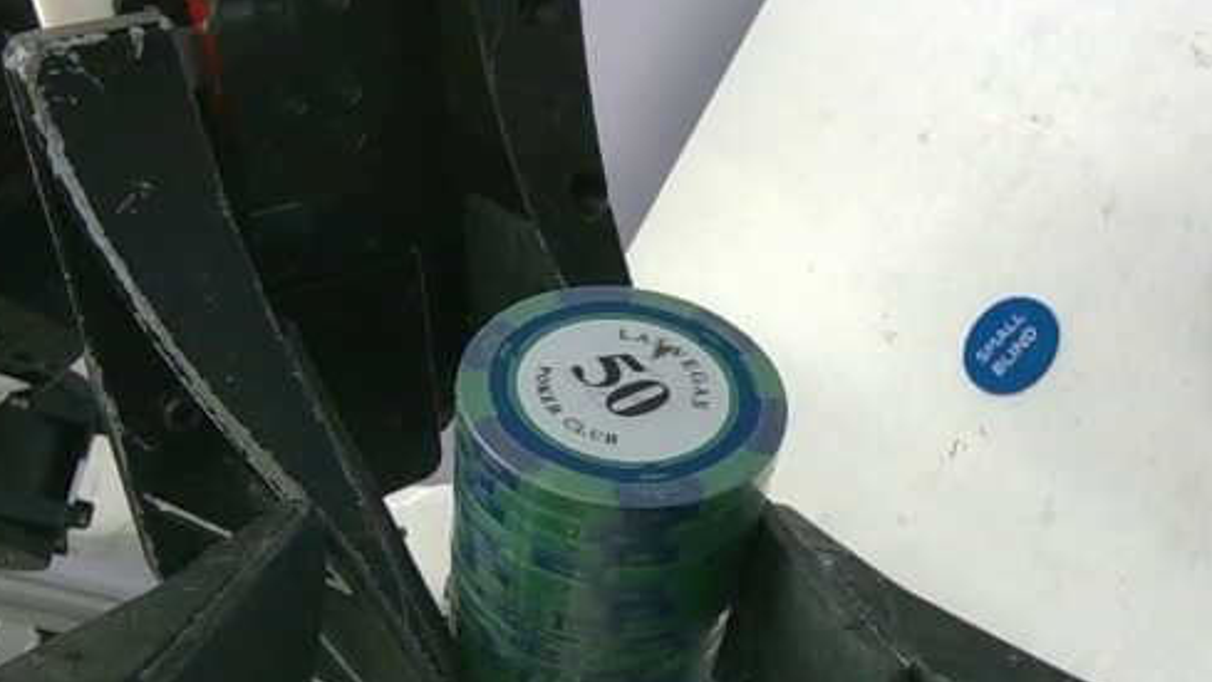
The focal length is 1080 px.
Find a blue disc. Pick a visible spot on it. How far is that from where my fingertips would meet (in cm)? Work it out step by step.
Where the fingertips would meet: at (530, 522), depth ≈ 14.9 cm
Blue disc: at (1010, 353), depth ≈ 51.3 cm
Forward = object depth − fingertip depth = 51.3 − 14.9 = 36.4 cm
Right of the fingertips ≈ 22.2 cm
Down from the fingertips ≈ -3.6 cm
Distance = √(forward² + right² + down²) = √(36.4² + 22.2² + (-3.6)²) = 42.8 cm
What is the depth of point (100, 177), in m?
0.147
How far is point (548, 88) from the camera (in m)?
0.182
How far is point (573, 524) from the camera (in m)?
0.119
